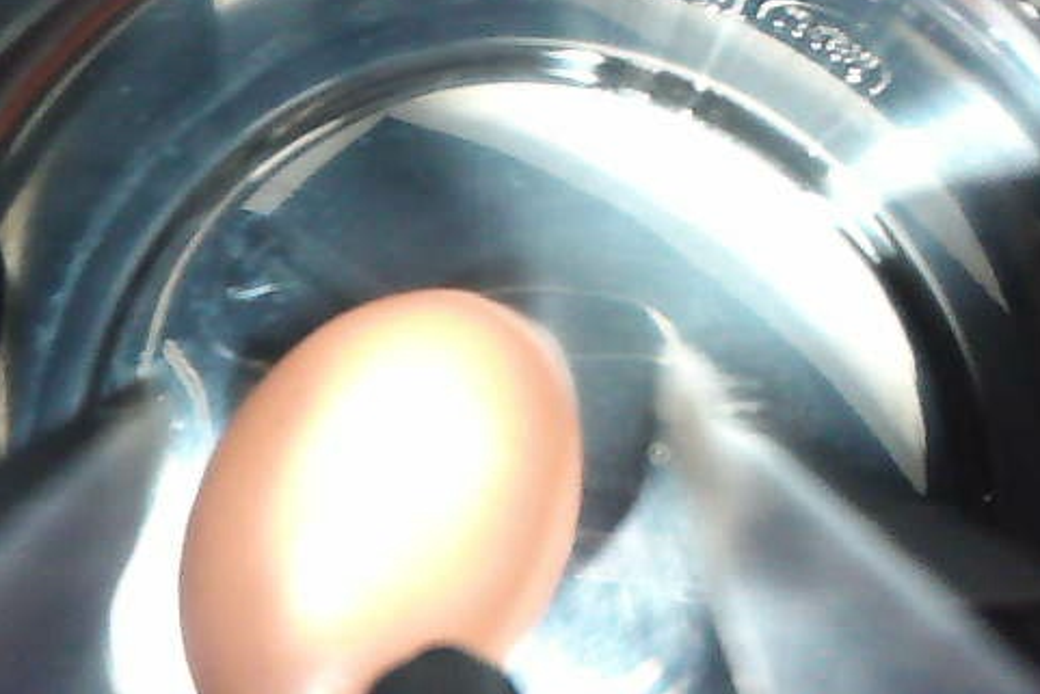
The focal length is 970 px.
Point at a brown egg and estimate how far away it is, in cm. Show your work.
Pixel: (390, 502)
Edge pixels: (193, 510), (578, 510)
Apparent size = 578 − 193 = 385 px
Actual size ≈ 4.2 cm
Depth = focal length × actual size ÷ apparent size = 970 × 4.2 ÷ 385 = 10.6 cm
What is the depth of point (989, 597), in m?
0.079
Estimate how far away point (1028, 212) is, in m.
0.137
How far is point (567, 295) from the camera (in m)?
0.159
